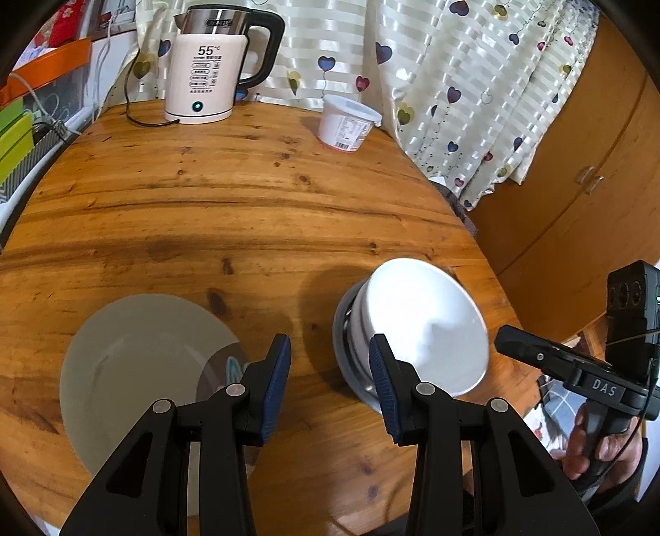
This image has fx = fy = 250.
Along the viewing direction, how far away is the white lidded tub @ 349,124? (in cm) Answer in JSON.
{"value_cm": 39.2}
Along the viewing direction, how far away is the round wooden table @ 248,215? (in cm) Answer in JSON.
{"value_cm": 26.7}
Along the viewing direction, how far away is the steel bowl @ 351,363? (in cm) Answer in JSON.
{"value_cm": 16.5}
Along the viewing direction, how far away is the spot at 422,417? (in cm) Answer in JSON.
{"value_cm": 6.8}
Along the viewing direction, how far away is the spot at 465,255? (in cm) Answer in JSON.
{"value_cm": 38.5}
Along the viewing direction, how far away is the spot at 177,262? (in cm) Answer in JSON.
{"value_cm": 20.5}
